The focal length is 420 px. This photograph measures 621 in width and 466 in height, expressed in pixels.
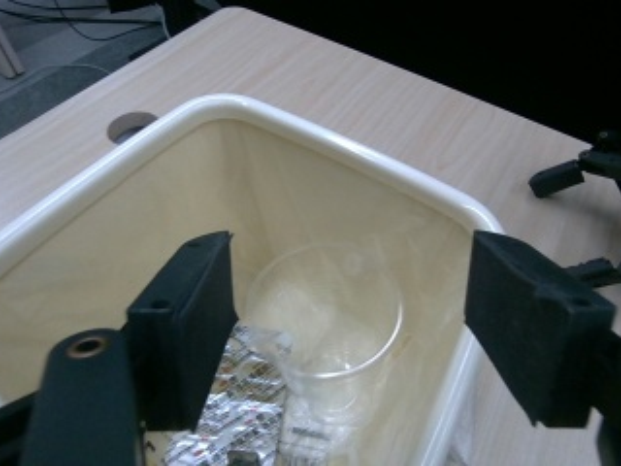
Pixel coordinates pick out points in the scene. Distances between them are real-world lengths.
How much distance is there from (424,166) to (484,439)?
240 millimetres

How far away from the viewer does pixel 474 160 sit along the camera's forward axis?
409 mm

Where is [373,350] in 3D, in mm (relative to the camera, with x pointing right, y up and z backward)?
(42, -78, -277)

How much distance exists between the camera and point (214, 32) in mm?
515

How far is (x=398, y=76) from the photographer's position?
0.482m

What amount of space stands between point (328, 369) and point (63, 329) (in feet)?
0.507

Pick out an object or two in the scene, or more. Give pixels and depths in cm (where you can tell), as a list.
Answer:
- bin (26, 241): 14.8 cm
- clear cup (326, 336)

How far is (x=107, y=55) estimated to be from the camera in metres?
1.572

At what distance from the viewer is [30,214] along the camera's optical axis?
150mm

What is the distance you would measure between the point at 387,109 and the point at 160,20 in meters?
1.635

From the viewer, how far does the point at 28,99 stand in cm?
139.9

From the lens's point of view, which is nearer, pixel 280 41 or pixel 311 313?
pixel 311 313

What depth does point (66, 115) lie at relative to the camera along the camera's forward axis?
0.411m

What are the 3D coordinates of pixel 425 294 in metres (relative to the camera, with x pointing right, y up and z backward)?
(0.061, -0.032, -0.220)

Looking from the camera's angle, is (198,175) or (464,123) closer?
(198,175)

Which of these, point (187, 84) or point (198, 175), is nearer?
point (198, 175)

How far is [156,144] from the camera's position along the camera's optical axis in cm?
18.5

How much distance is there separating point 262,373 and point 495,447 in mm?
151
